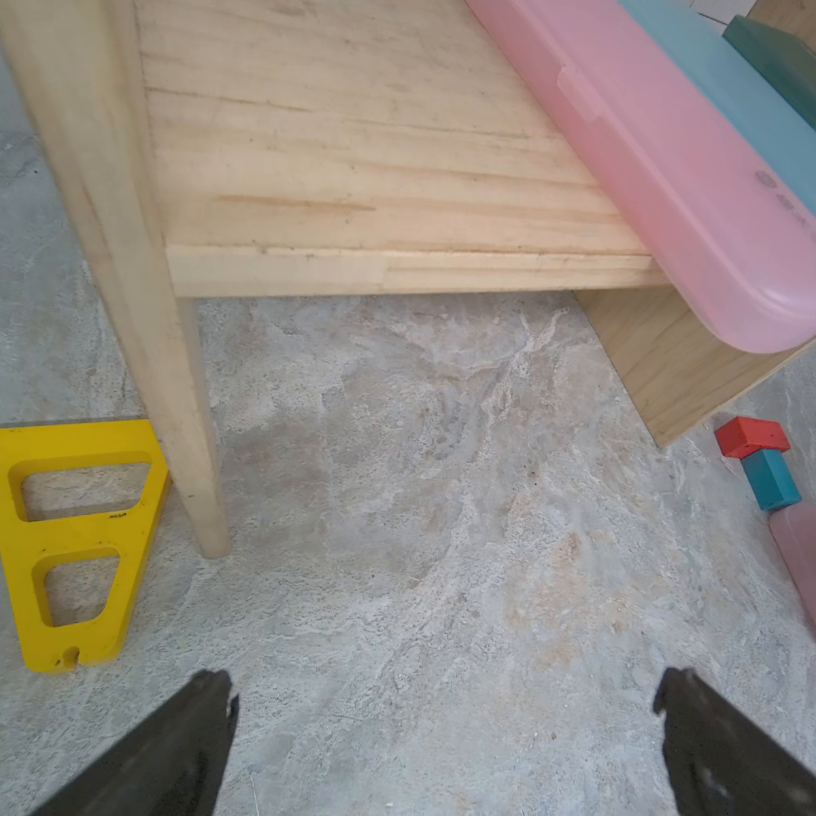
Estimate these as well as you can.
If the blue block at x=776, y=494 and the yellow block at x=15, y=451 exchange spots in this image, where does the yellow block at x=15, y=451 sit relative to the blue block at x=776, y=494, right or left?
Right.
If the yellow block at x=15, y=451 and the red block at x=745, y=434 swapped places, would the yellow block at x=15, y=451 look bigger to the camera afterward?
No.
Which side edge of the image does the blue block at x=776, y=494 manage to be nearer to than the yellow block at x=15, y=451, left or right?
Right.
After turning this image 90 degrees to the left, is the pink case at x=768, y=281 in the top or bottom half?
Top.
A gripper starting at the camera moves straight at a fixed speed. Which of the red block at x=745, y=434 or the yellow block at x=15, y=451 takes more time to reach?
The red block.
